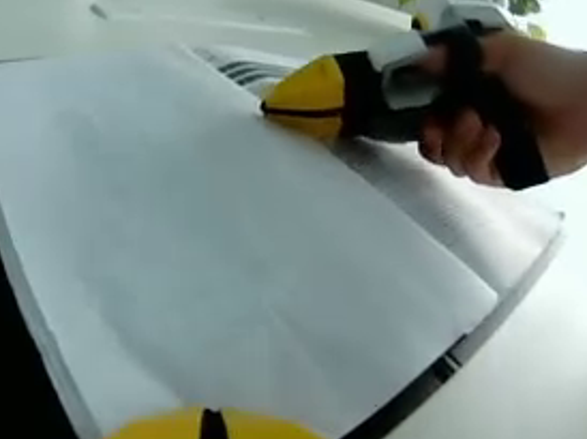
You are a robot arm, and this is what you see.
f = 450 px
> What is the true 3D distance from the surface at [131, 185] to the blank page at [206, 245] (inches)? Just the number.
1.9
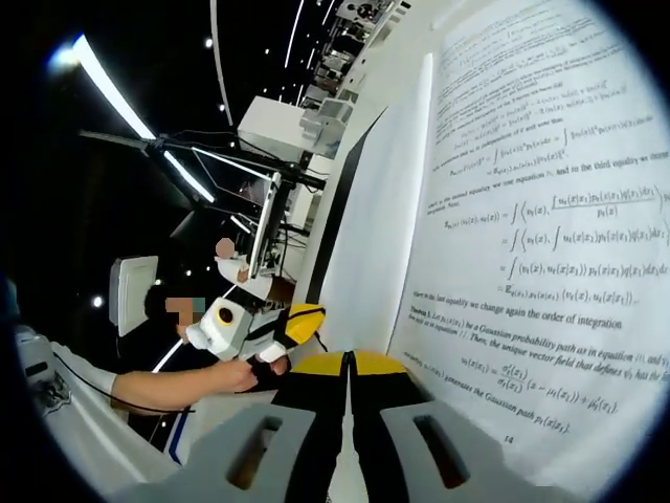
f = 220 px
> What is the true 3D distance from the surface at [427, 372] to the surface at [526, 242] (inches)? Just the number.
2.3
